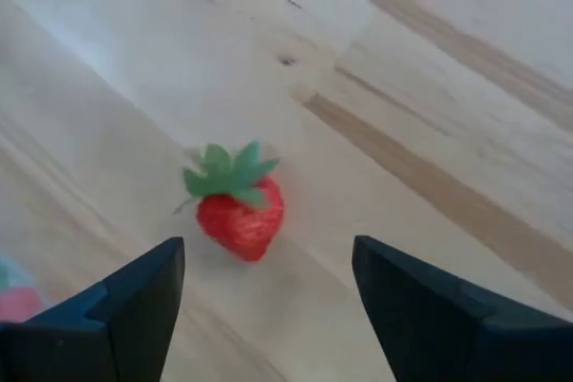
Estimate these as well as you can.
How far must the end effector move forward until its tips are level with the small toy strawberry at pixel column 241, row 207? 1.1 inches.
